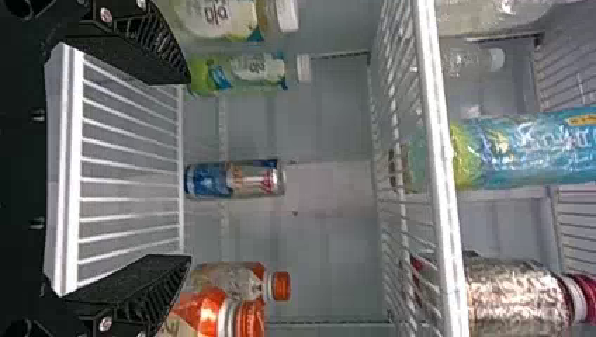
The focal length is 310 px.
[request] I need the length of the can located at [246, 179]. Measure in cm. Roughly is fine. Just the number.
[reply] 13
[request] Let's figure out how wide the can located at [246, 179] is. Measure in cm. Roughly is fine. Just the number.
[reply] 5
